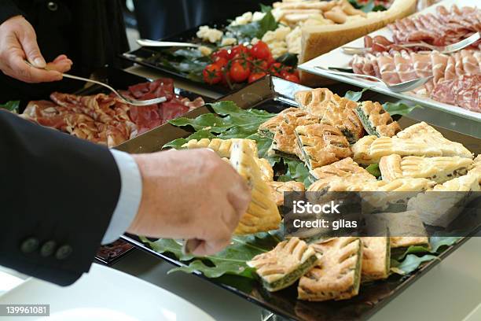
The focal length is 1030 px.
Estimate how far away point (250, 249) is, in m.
1.039
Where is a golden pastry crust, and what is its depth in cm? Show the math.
Location: (406, 146)
Edge pixels: (351, 148), (469, 151)
Size in pixels = sqrt((469 - 351)^2 + (151 - 148)^2) = 118 px
Physical size ≈ 13.2 cm
Depth = focal length * physical size / size in pixels = 1030 * 13.2 / 118 = 115.2 cm
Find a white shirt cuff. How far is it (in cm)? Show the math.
Location: (125, 196)
Edge pixels: (117, 238), (130, 156)
Size in pixels = sqrt((130 - 117)^2 + (238 - 156)^2) = 83 px
Physical size ≈ 7.0 cm
Depth = focal length * physical size / size in pixels = 1030 * 7.0 / 83 = 86.9 cm
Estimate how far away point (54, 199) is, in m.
0.846
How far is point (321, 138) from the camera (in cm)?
116.6
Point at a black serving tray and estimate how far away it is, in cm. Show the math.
Location: (156, 57)
Edge pixels: (120, 55), (243, 85)
Size in pixels = sqrt((243 - 120)^2 + (85 - 55)^2) = 127 px
Physical size ≈ 19.6 cm
Depth = focal length * physical size / size in pixels = 1030 * 19.6 / 127 = 159.0 cm
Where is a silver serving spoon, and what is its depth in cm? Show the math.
Location: (113, 90)
Edge pixels: (25, 62), (163, 101)
Size in pixels = sqrt((163 - 25)^2 + (101 - 62)^2) = 143 px
Physical size ≈ 19.8 cm
Depth = focal length * physical size / size in pixels = 1030 * 19.8 / 143 = 142.6 cm
